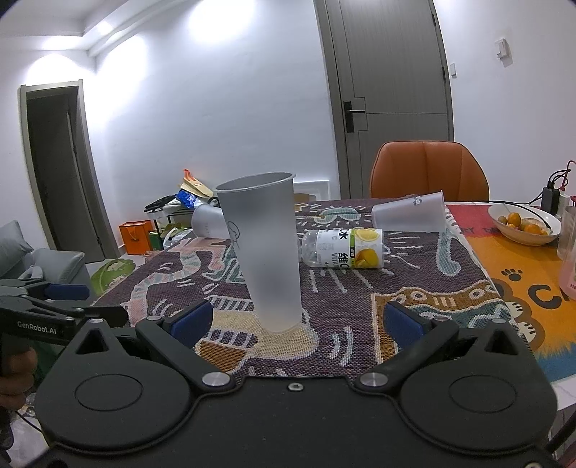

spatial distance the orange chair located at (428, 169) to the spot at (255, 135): 1.40 m
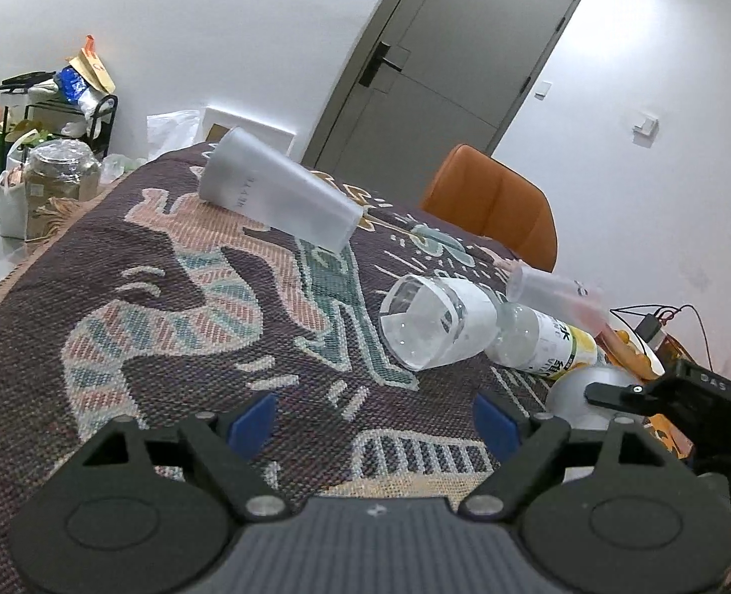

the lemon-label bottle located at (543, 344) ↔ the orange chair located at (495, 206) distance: 0.75 m
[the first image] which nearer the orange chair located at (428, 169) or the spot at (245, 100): The orange chair located at (428, 169)
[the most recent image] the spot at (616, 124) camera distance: 1.09 m
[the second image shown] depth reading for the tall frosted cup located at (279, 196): 0.34 m
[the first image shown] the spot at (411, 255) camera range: 0.44 m
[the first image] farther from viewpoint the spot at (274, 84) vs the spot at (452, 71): The spot at (274, 84)
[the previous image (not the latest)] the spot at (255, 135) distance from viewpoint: 1.94 m
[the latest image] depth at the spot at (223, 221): 0.32 m
